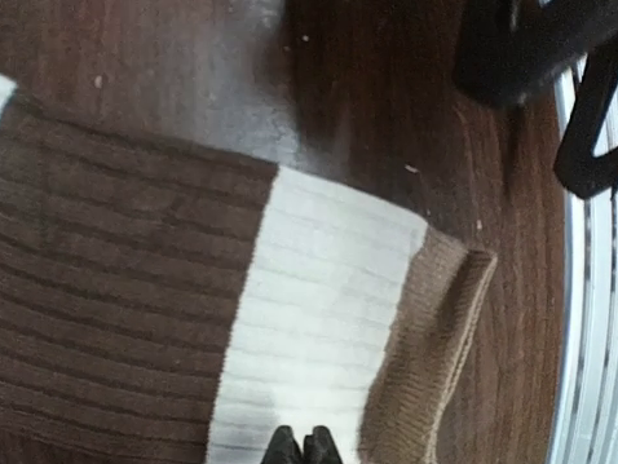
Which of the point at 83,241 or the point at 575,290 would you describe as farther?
the point at 575,290

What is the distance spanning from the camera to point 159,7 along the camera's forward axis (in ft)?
0.298

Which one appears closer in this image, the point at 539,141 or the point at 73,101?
the point at 73,101

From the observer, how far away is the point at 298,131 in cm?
10.8

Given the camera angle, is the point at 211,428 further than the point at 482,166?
No

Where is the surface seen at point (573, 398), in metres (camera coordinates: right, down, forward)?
(0.128, 0.081, 0.174)

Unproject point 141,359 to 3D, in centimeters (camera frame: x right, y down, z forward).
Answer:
(-3.9, 3.0, 9.3)

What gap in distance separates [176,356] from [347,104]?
78mm

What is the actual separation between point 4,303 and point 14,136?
0.037 metres

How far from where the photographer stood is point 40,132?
8.1 centimetres

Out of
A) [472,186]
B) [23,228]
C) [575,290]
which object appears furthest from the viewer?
[575,290]

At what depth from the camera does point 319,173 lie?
11.2 centimetres

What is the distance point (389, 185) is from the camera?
0.121 m

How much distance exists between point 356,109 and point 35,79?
0.268 ft

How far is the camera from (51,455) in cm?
8.4

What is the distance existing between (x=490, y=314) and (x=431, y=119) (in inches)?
2.76

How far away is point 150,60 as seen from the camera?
0.091 meters

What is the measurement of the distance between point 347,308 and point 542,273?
91 mm

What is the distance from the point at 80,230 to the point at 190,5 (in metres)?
0.060

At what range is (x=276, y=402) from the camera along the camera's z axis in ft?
0.353

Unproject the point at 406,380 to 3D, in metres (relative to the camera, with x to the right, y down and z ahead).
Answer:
(0.028, 0.042, 0.117)

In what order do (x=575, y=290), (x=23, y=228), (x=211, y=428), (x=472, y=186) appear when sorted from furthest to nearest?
(x=575, y=290)
(x=472, y=186)
(x=211, y=428)
(x=23, y=228)

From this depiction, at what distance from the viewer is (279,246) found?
0.106 metres
